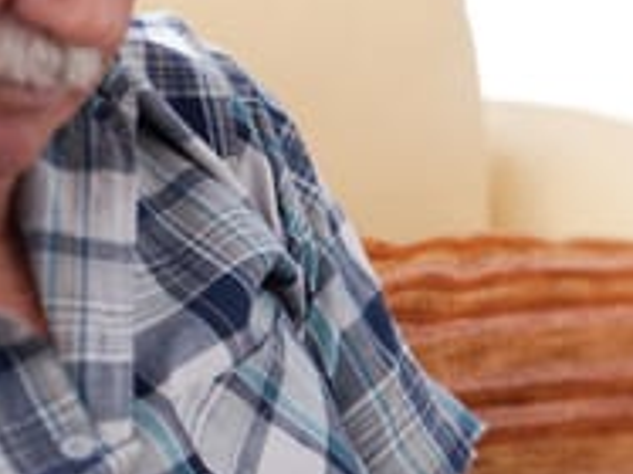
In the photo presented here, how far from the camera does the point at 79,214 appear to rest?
4.65ft

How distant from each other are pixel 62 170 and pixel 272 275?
0.41 feet

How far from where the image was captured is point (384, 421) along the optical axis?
1546 mm

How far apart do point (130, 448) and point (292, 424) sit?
13 centimetres

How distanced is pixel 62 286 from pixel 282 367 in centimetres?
15

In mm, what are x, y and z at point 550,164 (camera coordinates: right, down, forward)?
(135, -42, 1954)

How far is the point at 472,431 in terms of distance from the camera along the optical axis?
5.22ft

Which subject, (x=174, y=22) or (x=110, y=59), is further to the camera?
(x=174, y=22)

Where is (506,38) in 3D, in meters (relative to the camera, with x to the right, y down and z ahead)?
(0.18, -0.18, 3.16)

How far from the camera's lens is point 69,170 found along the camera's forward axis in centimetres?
143

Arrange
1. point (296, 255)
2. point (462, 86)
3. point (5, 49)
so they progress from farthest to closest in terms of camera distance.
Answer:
1. point (462, 86)
2. point (296, 255)
3. point (5, 49)

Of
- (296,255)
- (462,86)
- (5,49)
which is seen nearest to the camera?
(5,49)

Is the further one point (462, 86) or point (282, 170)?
point (462, 86)

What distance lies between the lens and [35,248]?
139cm

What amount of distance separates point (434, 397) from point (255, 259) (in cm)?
14

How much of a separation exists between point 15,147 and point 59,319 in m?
0.10

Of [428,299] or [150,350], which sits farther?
[428,299]

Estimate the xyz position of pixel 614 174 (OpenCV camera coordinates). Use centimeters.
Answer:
(17, -4, 195)

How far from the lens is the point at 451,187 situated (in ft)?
6.05

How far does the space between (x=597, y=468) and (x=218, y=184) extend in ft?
1.08

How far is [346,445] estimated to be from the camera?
152 centimetres

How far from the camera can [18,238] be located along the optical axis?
4.60 feet

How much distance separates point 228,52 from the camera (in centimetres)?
171
